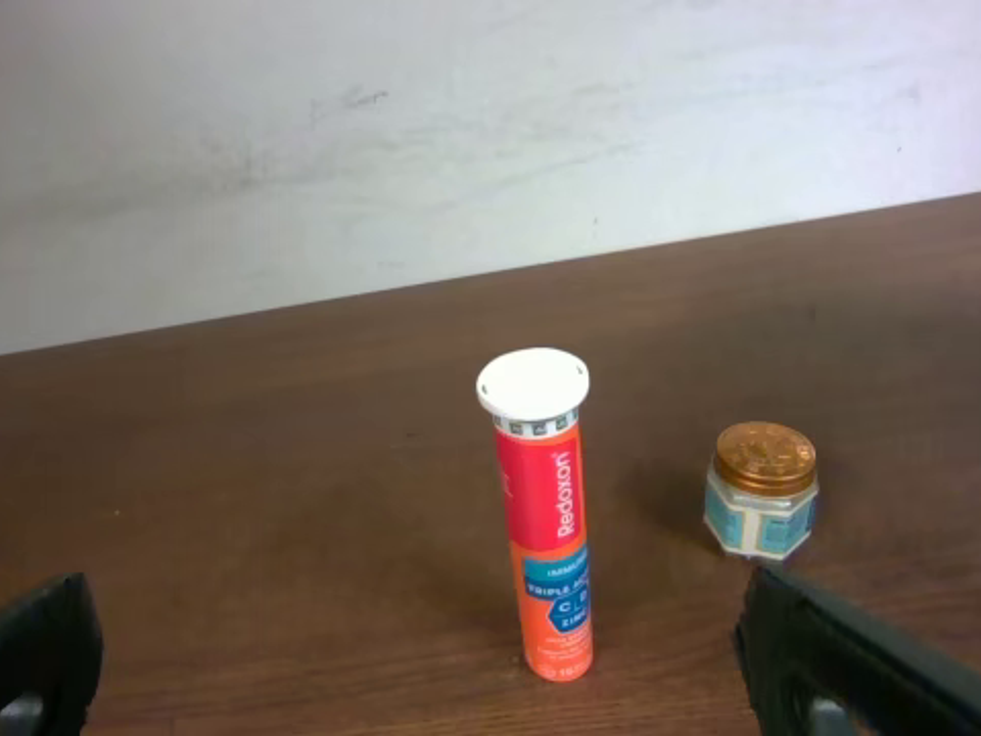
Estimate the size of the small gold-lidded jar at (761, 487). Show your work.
Real span ~ 5.8 cm
Edge pixels: (752, 554), (770, 424)
Span in pixels = sqrt((770 - 752)**2 + (554 - 424)**2) = 131 px
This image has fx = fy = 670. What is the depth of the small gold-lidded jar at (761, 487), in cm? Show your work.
Distance from the camera = focal length * real span / span in pixels = 670 * 5.8 / 131 = 29.7 cm
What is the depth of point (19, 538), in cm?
40.3
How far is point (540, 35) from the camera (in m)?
0.533
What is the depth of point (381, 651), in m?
0.289
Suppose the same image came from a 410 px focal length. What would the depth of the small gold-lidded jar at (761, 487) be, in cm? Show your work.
Distance from the camera = focal length * real span / span in pixels = 410 * 5.8 / 131 = 18.2 cm
